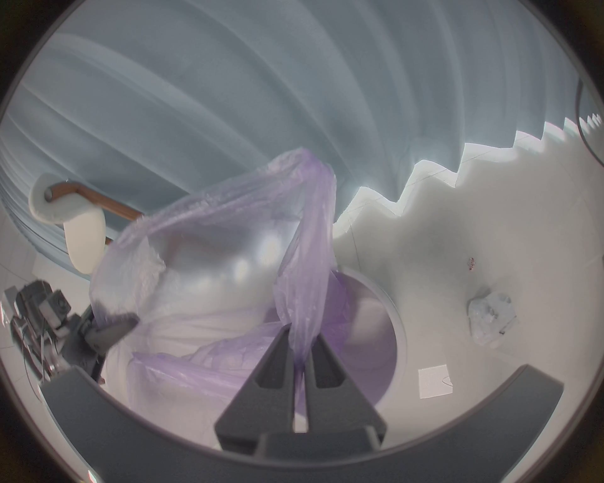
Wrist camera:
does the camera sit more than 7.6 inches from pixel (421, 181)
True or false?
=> True.
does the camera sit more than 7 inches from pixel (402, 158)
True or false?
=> True.
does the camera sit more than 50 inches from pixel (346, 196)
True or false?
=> False.
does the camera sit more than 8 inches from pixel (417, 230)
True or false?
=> True.
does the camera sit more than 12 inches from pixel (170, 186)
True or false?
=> True.
